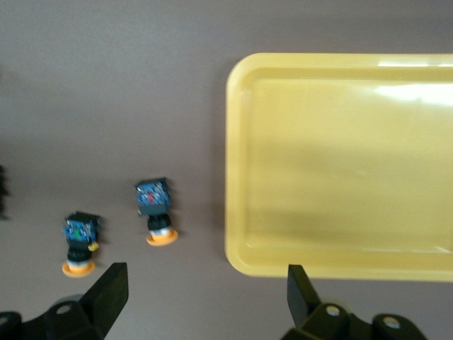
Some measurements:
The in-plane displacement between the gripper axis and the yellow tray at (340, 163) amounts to 149 millimetres right and 49 millimetres up.
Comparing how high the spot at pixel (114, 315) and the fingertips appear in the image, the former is lower.
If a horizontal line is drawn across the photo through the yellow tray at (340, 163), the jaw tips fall below it.
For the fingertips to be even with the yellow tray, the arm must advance 176 millimetres.
